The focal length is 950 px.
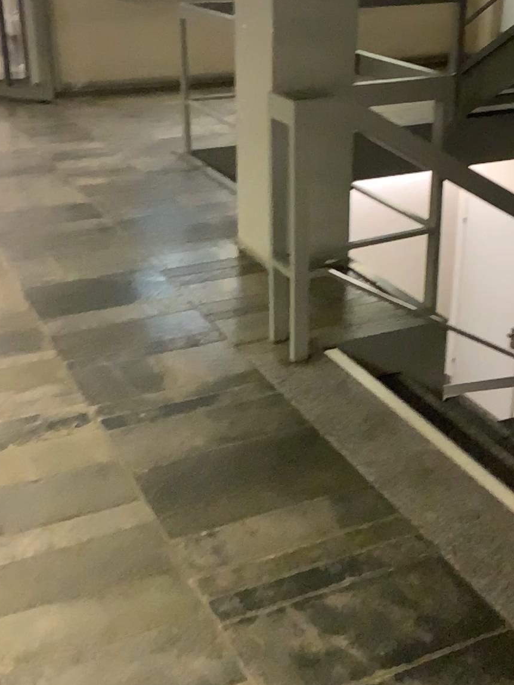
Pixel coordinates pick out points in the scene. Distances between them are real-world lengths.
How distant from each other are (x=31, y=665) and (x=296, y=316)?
1.54 metres

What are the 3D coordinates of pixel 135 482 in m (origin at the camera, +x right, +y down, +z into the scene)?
(-0.33, 0.38, 2.64)

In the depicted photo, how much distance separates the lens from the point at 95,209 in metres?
4.84

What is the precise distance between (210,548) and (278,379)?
36.1 inches

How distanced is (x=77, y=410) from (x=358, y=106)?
134cm

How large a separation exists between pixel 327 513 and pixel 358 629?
16.8 inches

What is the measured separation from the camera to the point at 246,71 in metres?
3.70

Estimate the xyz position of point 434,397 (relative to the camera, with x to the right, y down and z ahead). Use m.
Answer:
(0.66, 0.20, 3.51)

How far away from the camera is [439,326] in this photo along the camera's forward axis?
3628 millimetres

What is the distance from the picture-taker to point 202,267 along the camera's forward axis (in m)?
4.11

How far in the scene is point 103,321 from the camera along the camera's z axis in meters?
3.61

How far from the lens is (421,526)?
2434 mm

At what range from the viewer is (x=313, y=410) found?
2983mm

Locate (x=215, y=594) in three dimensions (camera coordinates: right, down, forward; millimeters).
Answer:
(-95, 577, 2224)

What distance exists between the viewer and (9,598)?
7.26ft

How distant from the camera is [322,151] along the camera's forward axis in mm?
2988
